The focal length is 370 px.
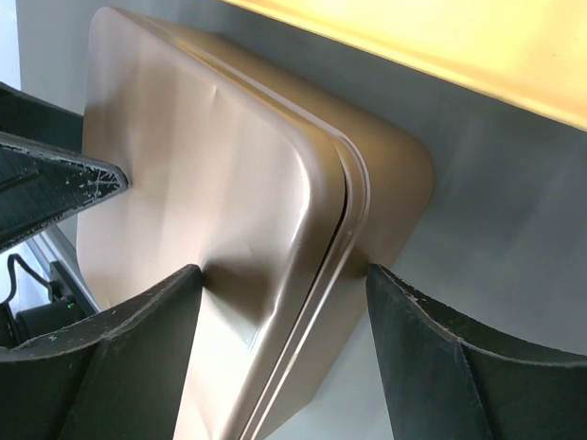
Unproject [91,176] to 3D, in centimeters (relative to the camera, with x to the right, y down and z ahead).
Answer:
(-9.4, -2.0, 17.0)

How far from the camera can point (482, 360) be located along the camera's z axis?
6.2 centimetres

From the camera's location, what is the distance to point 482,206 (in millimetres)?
141

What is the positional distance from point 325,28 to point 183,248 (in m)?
0.115

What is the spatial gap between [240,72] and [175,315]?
0.095 metres

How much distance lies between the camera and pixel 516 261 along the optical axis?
0.445ft

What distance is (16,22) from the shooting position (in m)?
0.485

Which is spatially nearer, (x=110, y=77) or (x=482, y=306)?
(x=482, y=306)

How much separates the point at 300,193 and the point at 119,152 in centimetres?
12.5

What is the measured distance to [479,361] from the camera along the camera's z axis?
0.206ft

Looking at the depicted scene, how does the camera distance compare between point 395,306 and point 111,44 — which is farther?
point 111,44

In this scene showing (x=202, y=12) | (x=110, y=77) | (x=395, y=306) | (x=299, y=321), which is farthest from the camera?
(x=202, y=12)

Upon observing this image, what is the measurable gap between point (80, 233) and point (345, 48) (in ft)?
0.668

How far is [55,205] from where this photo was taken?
0.169m

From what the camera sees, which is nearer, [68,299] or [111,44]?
[111,44]

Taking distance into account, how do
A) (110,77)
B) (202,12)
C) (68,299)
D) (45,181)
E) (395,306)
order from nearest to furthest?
(395,306), (45,181), (110,77), (202,12), (68,299)

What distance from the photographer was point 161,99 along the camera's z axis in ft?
0.511

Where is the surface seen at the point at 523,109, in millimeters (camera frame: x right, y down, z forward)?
(79, -38, 127)

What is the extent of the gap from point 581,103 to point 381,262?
0.085 metres

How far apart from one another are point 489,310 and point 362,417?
0.315 feet

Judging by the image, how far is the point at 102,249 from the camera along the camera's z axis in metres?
0.223

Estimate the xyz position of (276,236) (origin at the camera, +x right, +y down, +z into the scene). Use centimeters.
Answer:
(-0.5, 0.5, 11.6)

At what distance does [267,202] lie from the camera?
0.117 m
